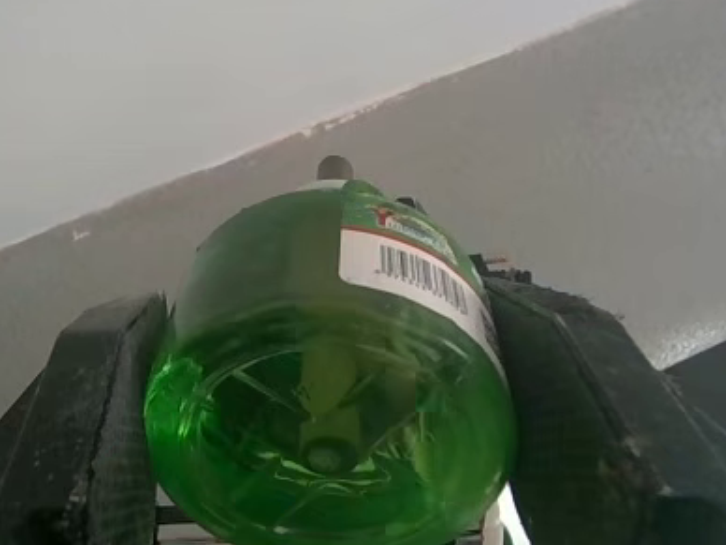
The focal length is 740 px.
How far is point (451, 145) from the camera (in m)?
0.702
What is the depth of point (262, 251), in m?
0.085
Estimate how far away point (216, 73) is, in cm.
46.6
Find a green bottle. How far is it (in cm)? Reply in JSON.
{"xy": [330, 426], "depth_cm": 8.1}
